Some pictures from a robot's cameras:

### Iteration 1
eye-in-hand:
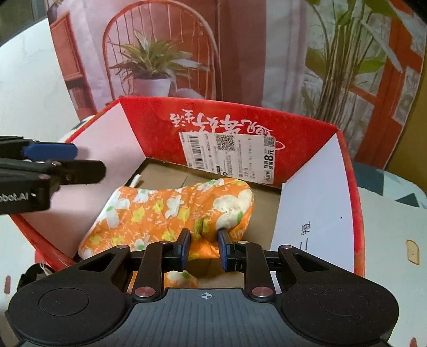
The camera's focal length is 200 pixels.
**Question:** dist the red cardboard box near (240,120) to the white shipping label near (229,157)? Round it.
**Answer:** 6 cm

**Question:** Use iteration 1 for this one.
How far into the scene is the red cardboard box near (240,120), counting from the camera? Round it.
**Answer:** 22 cm or so.


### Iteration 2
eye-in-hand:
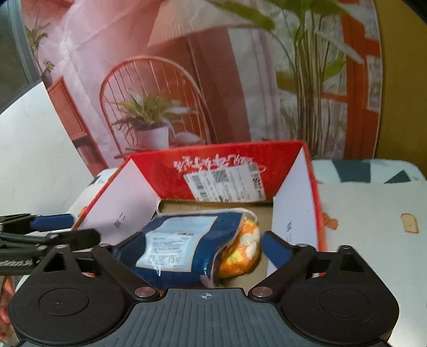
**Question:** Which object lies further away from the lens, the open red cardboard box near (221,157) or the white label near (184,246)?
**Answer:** The open red cardboard box is the farther one.


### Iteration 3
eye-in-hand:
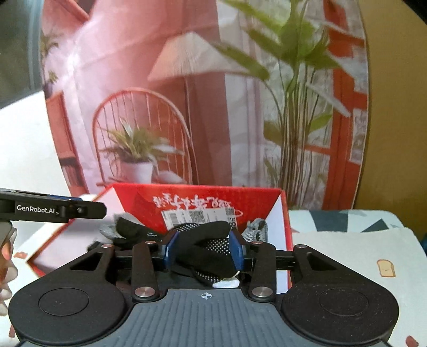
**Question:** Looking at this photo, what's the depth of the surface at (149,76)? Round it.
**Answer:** I'd say 50 cm.

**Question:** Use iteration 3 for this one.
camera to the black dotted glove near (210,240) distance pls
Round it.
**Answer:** Estimated at 23 cm.


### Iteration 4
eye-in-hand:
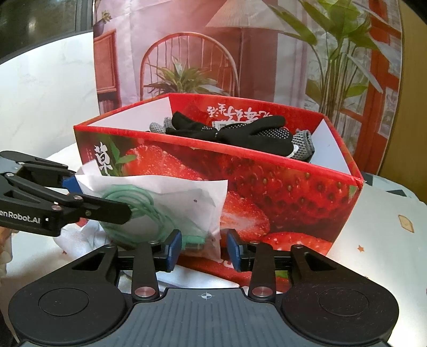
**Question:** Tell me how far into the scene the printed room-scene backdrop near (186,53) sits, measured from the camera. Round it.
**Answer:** 56 cm from the camera.

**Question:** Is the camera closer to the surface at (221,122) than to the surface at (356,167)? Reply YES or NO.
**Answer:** NO

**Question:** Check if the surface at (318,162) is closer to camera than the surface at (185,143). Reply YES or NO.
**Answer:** NO

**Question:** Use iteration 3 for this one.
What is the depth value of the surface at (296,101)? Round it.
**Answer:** Roughly 42 cm.

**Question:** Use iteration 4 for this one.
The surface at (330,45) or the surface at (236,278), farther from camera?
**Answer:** The surface at (330,45) is further away.

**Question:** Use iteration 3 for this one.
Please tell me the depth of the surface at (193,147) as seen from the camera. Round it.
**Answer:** The surface at (193,147) sits about 58 cm away.

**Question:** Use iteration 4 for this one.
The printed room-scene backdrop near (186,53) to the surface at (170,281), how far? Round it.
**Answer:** Approximately 66 cm.

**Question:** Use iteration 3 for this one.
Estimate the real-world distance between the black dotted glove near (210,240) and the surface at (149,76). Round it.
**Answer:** About 50 cm, straight-line.

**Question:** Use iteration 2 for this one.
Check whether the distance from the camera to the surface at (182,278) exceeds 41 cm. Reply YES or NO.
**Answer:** NO

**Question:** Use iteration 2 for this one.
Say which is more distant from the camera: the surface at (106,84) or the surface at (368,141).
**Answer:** The surface at (106,84), by depth.

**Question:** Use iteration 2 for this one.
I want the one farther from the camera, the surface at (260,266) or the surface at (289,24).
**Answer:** The surface at (289,24) is the farther one.

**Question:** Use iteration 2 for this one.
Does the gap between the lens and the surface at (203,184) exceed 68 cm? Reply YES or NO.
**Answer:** NO

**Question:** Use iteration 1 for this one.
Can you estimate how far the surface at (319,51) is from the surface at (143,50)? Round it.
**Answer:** Best guess: 46 cm.

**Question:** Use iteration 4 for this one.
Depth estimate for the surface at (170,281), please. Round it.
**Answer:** It's about 18 cm away.

